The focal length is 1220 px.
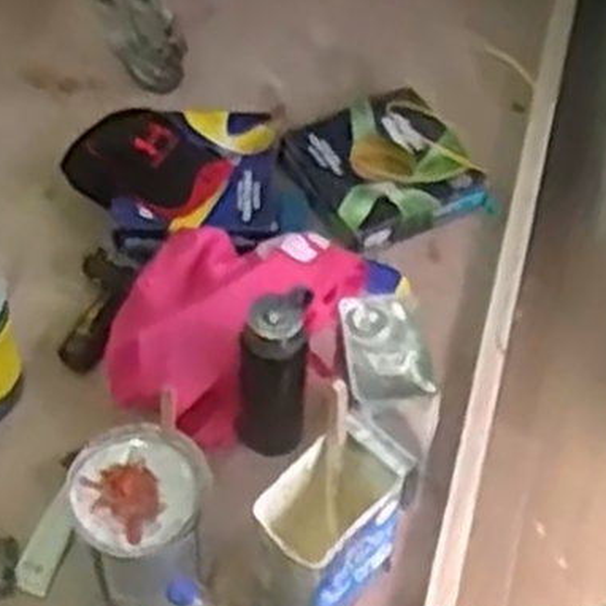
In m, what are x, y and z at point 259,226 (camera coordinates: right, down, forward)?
(-0.061, -0.107, 1.717)

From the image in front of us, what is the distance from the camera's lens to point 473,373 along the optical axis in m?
1.653

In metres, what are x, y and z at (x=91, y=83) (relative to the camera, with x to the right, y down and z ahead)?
(-0.363, -0.375, 2.101)

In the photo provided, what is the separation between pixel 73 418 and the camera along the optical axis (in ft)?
5.442

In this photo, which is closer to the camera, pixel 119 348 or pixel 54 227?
pixel 119 348

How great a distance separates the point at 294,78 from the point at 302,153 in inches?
13.02

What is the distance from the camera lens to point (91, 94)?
2096 millimetres

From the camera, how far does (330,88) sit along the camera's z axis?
7.038 ft

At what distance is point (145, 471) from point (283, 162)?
670mm

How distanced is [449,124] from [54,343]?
0.697 m

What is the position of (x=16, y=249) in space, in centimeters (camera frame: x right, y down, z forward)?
(-43.2, -8.0, 183.4)

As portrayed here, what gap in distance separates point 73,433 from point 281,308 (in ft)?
1.248

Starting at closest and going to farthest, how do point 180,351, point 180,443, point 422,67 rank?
point 180,443 < point 180,351 < point 422,67

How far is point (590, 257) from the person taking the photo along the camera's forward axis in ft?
7.307

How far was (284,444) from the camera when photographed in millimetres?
1560

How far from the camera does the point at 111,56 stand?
2069 millimetres

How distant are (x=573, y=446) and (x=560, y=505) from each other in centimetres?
12.7

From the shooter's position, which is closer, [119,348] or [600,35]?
[119,348]

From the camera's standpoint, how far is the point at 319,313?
1651 millimetres

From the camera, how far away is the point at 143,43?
6.314 feet

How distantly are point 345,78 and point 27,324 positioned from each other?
776 mm

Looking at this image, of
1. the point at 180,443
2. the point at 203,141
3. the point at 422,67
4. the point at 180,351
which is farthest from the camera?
the point at 422,67

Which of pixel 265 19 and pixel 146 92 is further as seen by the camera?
pixel 265 19
